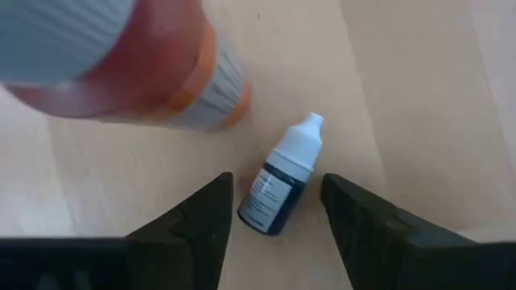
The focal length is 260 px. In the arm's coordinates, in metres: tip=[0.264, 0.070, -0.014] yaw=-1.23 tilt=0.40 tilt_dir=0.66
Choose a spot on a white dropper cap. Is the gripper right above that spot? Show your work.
White dropper cap: pixel (301, 145)
Going straight down, the gripper lands at: (283, 189)
Gap right in the image ≈ 0.006 m
Gap up in the image ≈ 0.018 m
Image right, in the arm's axes = (cos(yaw), sin(yaw)) = (cos(-1.23), sin(-1.23)) = (0.334, -0.942)
Image up, in the arm's axes = (-sin(yaw), cos(yaw)) = (0.942, 0.334)
Move = gap right * image right + gap up * image up = 0.006 * (0.334, -0.942) + 0.018 * (0.942, 0.334) = (0.019, 0.000) m
New position = tip + move = (0.264, 0.070) + (0.019, 0.000) = (0.283, 0.070) m
Distance to move = sqrt(0.019^2 + 0.000^2) = 0.019 m
Lined up (within 0.02 m)? 0.019 < 0.02, so yes
